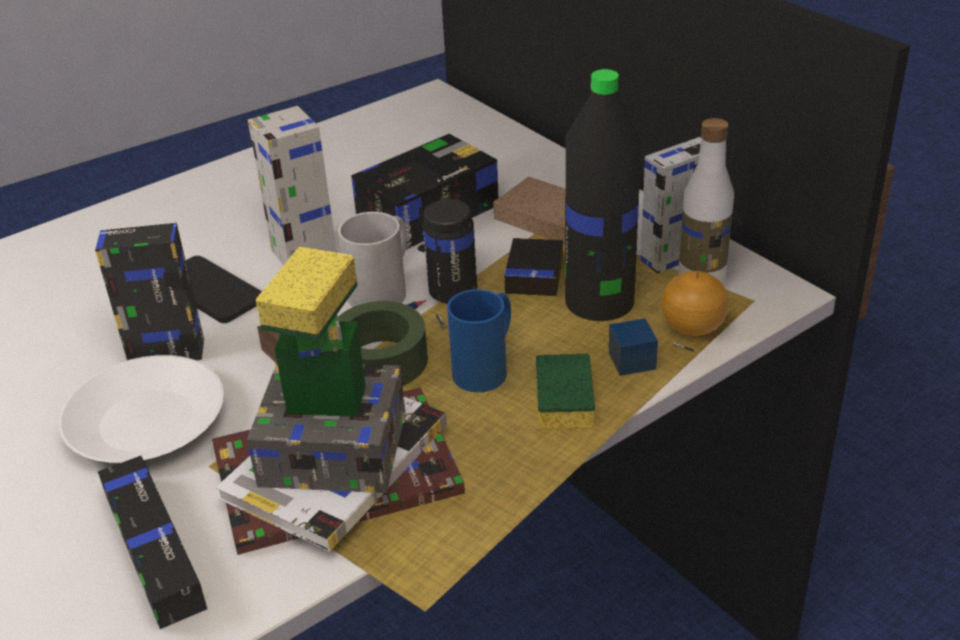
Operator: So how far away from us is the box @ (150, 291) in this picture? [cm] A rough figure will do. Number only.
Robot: 135
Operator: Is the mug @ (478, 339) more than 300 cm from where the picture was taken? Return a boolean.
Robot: false
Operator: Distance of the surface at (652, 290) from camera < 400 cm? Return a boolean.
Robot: true
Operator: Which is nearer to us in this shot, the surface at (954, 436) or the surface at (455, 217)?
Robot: surface at (455, 217)
